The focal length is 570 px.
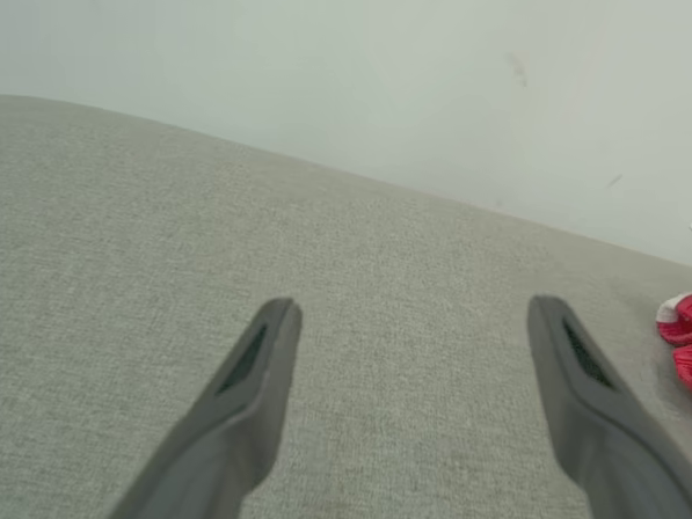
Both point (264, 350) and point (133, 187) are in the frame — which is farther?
point (133, 187)

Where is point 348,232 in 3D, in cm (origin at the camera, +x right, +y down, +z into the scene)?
(0.1, -1.6, 34.2)

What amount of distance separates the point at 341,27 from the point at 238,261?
35.8 cm

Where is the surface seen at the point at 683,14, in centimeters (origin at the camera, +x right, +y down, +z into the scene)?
(33.7, -24.6, 52.8)

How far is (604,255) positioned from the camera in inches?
15.67

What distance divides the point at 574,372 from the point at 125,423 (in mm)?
174

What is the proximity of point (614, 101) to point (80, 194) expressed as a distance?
20.63 inches

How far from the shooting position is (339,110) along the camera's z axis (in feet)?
2.00

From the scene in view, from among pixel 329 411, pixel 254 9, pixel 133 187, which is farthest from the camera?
pixel 254 9

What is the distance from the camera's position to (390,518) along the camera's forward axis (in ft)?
0.65

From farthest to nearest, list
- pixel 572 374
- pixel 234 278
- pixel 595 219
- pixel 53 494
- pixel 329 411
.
pixel 595 219, pixel 234 278, pixel 329 411, pixel 53 494, pixel 572 374

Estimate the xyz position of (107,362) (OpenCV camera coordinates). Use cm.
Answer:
(-9.1, 3.9, 22.7)

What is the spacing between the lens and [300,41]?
572 mm

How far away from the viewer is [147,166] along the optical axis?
1.212ft

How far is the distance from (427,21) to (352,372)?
16.72 inches

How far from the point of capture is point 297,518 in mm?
192

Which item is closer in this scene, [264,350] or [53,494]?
[264,350]

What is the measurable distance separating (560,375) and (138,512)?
0.06 metres

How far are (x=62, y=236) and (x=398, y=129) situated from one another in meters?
0.41

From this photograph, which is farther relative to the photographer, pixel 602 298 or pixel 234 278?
pixel 602 298

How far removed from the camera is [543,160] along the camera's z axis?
2.060 ft

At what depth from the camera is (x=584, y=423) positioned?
2.91 inches

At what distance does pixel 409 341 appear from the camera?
27.0cm
